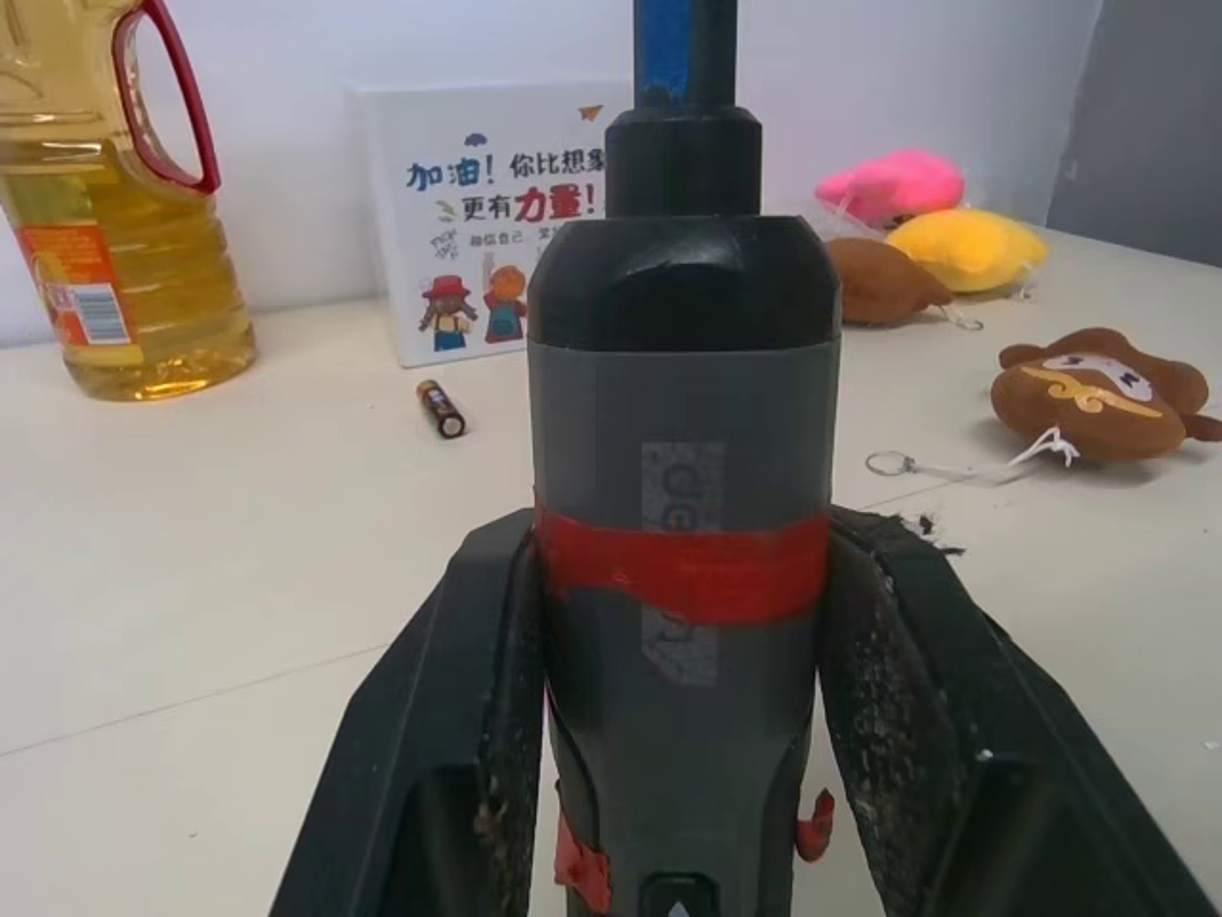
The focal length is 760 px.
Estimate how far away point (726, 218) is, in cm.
7.2
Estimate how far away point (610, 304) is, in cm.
7.1
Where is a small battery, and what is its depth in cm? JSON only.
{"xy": [451, 425], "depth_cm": 36.1}
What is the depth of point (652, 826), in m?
0.087
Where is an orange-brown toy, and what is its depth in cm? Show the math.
Pixel: (888, 287)
Opposite edges: (883, 243), (901, 319)
Span in the image = √((901 − 883)² + (319 − 243)²) = 78 px
Real span ≈ 5.1 cm
Distance from the camera = focal length × real span / span in the image = 760 × 5.1 / 78 = 49.7 cm
